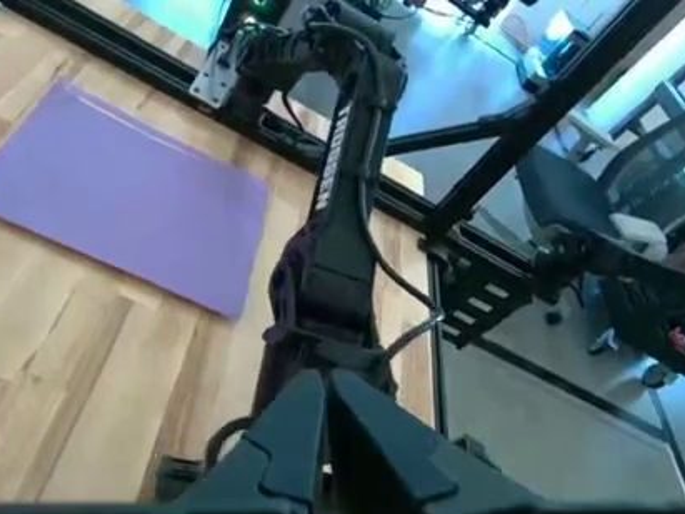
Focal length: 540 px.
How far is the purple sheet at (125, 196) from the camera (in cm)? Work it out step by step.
Actual size ≈ 31.2 cm
Opposite edges: (10, 139), (252, 259)
Size in the image = √((252 - 10)² + (259 - 139)²) = 270 px
Distance from the camera = focal length · actual size / size in the image = 540 · 31.2 / 270 = 62.4 cm
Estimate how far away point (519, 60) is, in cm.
416.7
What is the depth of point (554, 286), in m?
1.019
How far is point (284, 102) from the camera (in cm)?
83.0
